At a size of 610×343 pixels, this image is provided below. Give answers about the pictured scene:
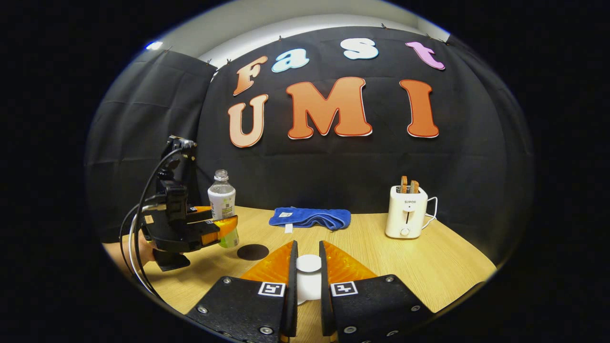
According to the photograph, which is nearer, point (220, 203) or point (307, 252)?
point (220, 203)

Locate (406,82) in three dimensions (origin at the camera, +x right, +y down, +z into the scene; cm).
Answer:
(42.1, -44.4, 41.3)

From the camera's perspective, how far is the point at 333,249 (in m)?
0.13

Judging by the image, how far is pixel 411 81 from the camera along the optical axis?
0.40 m

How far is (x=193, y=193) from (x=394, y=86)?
53.18 inches

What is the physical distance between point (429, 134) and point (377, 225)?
0.45 meters

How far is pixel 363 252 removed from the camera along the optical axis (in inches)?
13.15

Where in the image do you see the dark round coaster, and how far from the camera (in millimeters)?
(252, 251), 365 millimeters

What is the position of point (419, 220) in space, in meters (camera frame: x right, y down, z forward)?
(0.323, 0.145, 0.325)

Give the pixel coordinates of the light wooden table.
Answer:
[429,267]

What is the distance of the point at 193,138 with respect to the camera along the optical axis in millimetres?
856

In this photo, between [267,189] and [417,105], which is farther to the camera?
[267,189]

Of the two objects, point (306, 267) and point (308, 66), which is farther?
point (308, 66)

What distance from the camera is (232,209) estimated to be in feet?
0.90

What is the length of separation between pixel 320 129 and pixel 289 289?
59.8cm

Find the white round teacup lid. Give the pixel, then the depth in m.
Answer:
(309,264), 0.105 m

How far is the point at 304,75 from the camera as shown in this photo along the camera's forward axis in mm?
588

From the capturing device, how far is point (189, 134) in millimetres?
820

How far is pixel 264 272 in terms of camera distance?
88mm

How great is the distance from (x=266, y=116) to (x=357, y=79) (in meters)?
0.47
